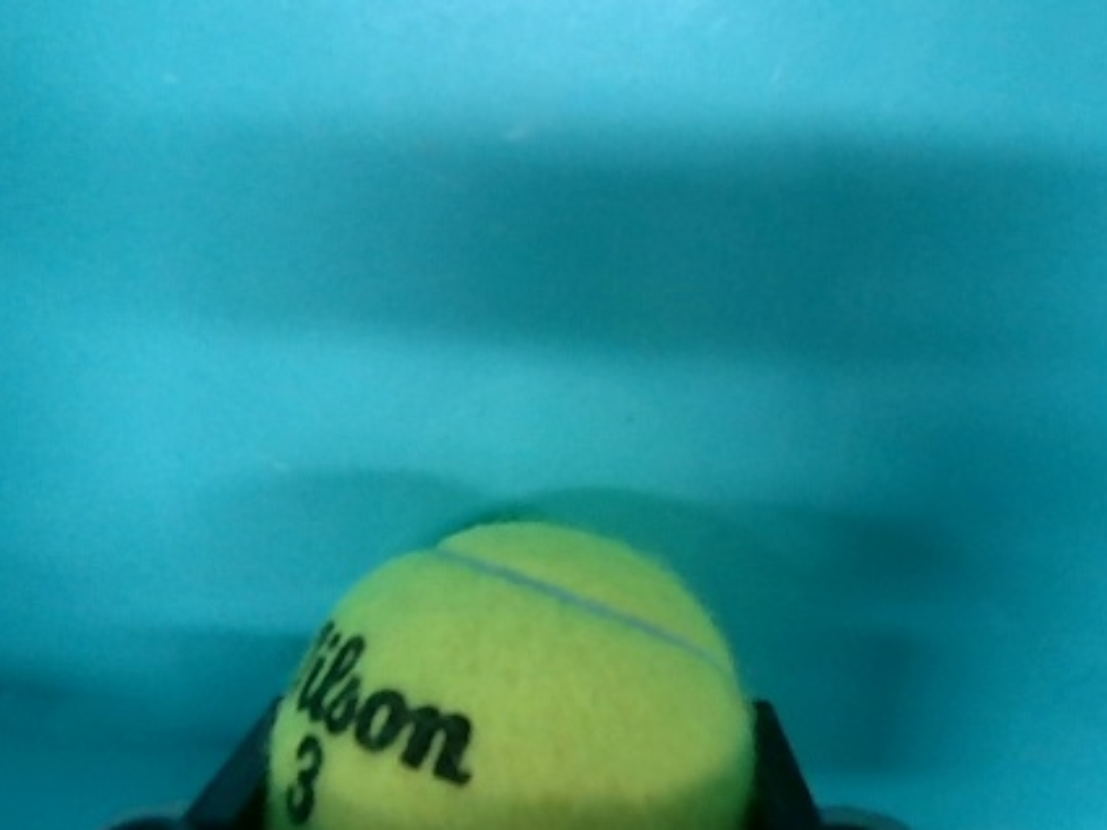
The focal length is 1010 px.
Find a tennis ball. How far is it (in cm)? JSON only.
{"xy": [513, 792], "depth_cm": 11.5}
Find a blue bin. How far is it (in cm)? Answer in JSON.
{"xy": [836, 178], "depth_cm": 15.1}
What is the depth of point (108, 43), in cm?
14.4
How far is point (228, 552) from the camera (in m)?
0.169
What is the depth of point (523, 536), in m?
0.144
